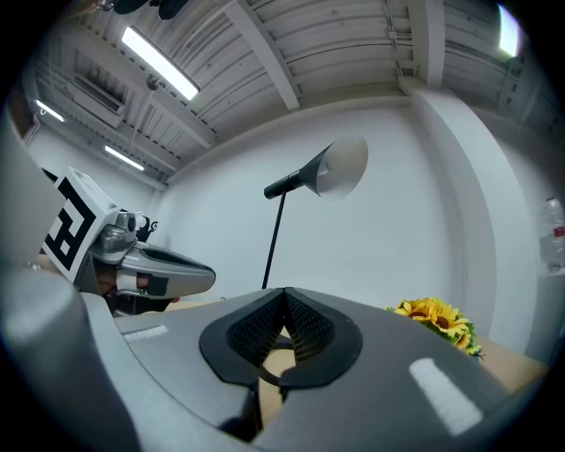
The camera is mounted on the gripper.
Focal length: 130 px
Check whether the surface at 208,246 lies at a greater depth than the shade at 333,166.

Yep

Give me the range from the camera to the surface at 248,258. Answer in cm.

106.4

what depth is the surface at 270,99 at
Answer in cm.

149.9

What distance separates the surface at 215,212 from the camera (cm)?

149.0

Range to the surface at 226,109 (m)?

1.698

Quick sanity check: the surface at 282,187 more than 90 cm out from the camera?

Nope

